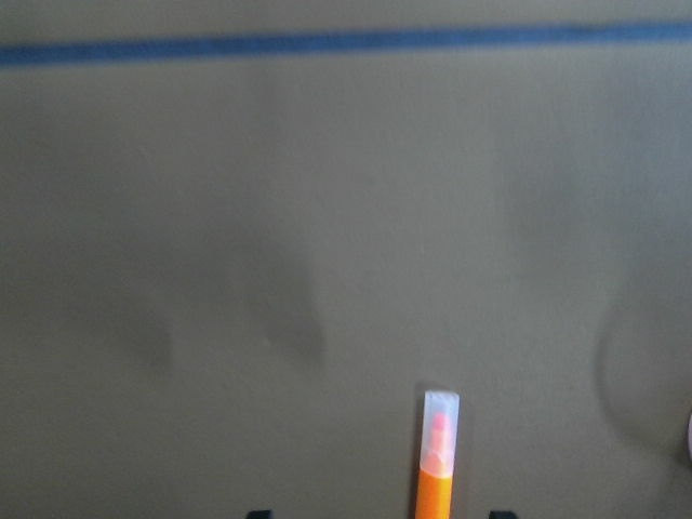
What's the z-distance of the orange pen @ (439, 460) from the camera?
[a] 0.23 meters
[b] 0.83 meters
[c] 0.54 meters
[d] 0.35 meters
[a] 0.23 meters
From the viewpoint of this shot, is point (297, 109) under 0.1 meters away?
[a] Yes
[b] No
[b] No
i need the depth for point (516, 361)
[a] 0.16 meters
[b] 0.24 meters
[c] 0.53 meters
[d] 0.36 meters
[b] 0.24 meters
i need the depth for point (535, 500)
[a] 0.24 meters
[b] 0.48 meters
[a] 0.24 meters
How far is point (271, 490) from me, looking through this camera?
[a] 0.23 meters
[b] 0.12 meters
[a] 0.23 meters
Could you estimate how far point (597, 56) is from the camera?
[a] 0.23 meters
[b] 0.12 meters
[c] 0.33 meters
[d] 0.17 meters
[a] 0.23 meters
